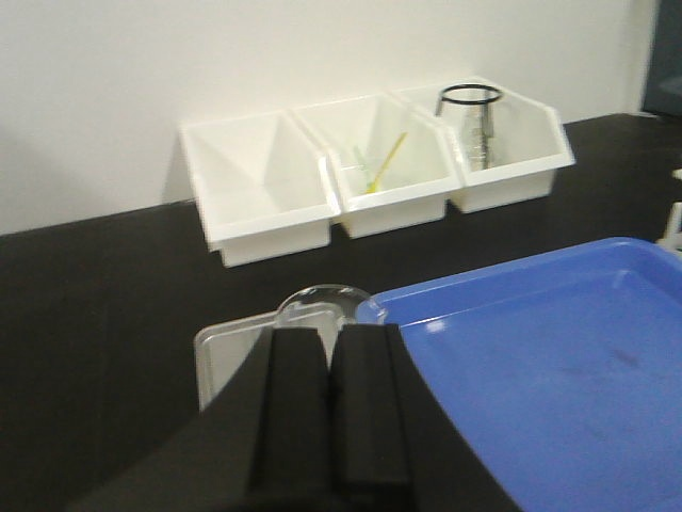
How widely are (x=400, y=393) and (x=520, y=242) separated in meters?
0.57

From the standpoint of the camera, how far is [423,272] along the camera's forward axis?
58.6cm

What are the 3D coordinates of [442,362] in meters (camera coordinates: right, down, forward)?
(0.102, 0.113, 0.469)

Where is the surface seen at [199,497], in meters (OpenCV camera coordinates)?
(-0.015, 0.031, 0.063)

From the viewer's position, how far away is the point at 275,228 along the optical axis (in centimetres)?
58.6

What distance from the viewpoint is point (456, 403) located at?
43.0cm

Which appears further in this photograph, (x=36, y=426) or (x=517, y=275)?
(x=517, y=275)

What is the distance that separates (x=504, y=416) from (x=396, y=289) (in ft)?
0.49

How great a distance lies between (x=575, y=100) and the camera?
3.038ft

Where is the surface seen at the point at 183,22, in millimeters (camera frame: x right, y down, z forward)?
(-183, -269, 670)

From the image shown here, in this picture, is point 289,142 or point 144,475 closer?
point 144,475

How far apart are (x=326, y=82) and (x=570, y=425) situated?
550mm

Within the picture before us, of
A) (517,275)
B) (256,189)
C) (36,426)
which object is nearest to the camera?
(36,426)

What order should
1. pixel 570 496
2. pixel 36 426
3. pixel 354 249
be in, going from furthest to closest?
1. pixel 354 249
2. pixel 36 426
3. pixel 570 496

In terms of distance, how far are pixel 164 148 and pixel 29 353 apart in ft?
1.08

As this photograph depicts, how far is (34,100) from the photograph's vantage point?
662mm

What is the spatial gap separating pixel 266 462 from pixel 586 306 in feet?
1.69

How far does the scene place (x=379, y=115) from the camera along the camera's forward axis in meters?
0.79

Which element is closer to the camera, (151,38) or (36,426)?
(36,426)

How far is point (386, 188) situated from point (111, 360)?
416 mm

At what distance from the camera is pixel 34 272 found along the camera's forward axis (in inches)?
25.25

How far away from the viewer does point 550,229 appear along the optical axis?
64.6 cm

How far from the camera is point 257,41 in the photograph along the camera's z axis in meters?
0.71
